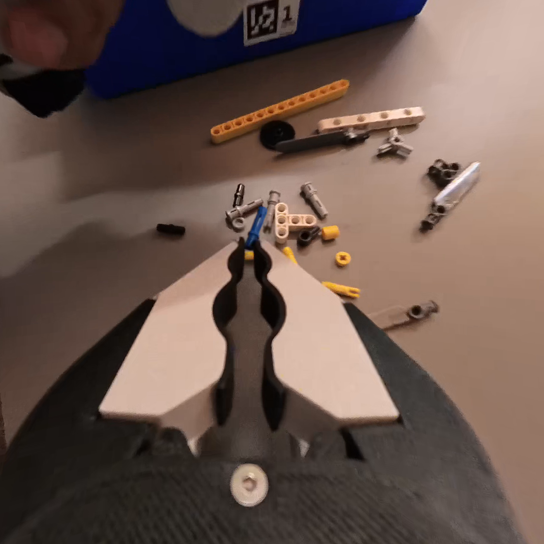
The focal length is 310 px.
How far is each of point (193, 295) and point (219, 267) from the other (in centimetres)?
1.7

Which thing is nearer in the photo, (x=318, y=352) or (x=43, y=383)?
(x=318, y=352)

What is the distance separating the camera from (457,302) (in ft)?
0.585

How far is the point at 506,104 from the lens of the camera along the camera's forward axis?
0.756 ft

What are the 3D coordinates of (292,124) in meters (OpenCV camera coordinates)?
(0.013, -0.103, 0.219)

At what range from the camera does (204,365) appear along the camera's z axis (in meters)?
0.073

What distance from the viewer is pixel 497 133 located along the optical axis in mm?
221

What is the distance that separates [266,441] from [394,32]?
1.009 ft

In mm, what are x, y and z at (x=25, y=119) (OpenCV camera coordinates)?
(-180, -111, 214)

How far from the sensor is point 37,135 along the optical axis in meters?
0.209

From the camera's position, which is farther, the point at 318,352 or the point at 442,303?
the point at 442,303

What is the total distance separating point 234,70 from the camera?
0.775ft

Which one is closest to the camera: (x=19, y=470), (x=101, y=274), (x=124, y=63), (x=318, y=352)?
(x=19, y=470)

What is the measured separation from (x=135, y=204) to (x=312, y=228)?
113mm

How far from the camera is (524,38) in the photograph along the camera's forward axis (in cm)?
25.5

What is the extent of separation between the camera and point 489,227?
0.196 meters

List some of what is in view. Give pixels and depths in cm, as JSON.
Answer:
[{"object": "blue pin", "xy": [256, 225], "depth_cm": 17.3}, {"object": "white beam", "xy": [370, 118], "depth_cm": 21.2}, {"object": "long yellow beam", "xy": [279, 110], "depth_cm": 21.3}]
